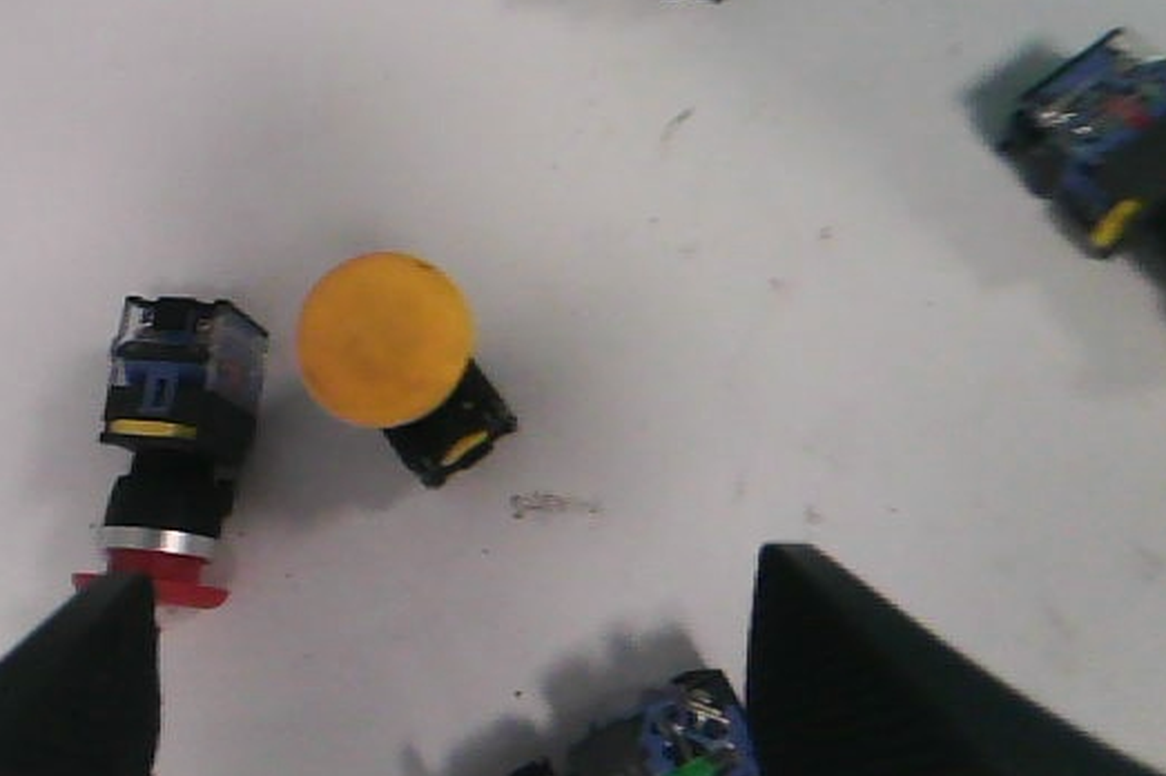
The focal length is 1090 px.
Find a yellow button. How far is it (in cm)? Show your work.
Pixel: (384, 324)
Edge pixels: (320, 403), (446, 276)
Size in the image = √((446 − 320)² + (403 − 276)²) = 179 px
Real size ≈ 3.9 cm
Depth = focal length × real size / size in the image = 1090 × 3.9 / 179 = 23.7 cm
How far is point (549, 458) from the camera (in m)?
0.29
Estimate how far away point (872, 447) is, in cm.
28.2
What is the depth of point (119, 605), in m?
0.10
